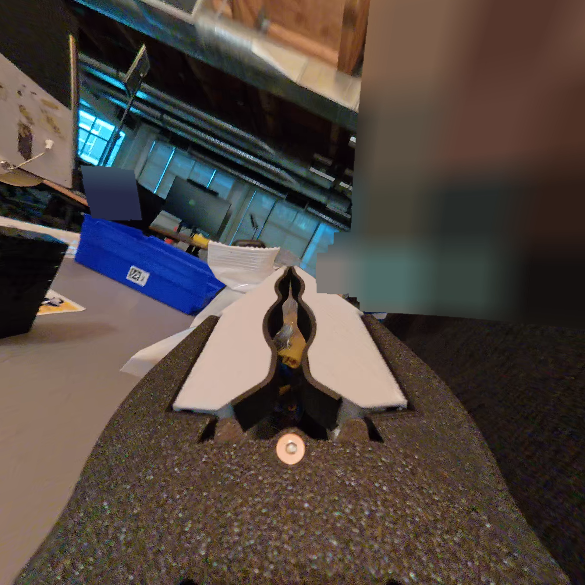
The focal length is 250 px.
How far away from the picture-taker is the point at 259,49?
2.38 m

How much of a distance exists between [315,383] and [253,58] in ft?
11.00

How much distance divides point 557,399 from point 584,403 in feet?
0.04

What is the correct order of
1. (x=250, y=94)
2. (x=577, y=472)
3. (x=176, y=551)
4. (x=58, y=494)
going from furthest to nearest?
(x=250, y=94), (x=58, y=494), (x=577, y=472), (x=176, y=551)

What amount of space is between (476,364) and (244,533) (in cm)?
22.6

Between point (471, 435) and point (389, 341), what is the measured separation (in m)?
0.03

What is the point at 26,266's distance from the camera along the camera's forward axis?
0.741ft

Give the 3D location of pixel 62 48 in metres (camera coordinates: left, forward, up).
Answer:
(0.370, 0.394, 0.392)

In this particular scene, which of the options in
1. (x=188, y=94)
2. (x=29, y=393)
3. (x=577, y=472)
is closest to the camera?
(x=577, y=472)

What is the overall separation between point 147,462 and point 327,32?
13.124 ft

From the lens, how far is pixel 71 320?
319mm

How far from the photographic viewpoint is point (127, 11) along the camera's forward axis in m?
2.56

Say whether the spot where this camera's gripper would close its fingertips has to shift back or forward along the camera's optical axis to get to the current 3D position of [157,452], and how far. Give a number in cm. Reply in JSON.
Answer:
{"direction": "back", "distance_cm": 9.8}

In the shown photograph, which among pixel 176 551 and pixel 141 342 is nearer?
pixel 176 551

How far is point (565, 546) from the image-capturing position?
114 millimetres

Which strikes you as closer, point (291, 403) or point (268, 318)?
point (268, 318)

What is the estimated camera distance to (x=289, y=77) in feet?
7.96

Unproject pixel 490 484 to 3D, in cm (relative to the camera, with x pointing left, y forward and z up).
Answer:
(-4.0, 5.0, -3.9)

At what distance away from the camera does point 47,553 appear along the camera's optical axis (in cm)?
4.2

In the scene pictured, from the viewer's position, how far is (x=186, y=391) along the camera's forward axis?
0.07m

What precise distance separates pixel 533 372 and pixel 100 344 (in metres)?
0.42

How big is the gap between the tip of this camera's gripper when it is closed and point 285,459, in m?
0.11

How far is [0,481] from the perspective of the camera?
5.52 inches

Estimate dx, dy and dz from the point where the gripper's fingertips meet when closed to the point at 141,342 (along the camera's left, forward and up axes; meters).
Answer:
(0.215, 0.197, -0.086)

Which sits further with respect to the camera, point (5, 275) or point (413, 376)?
point (5, 275)

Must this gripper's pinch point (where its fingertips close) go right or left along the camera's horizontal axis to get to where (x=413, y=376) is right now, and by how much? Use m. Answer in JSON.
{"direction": "right", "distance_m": 0.036}

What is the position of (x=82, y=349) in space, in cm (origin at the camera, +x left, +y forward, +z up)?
(23.6, 27.6, -6.4)
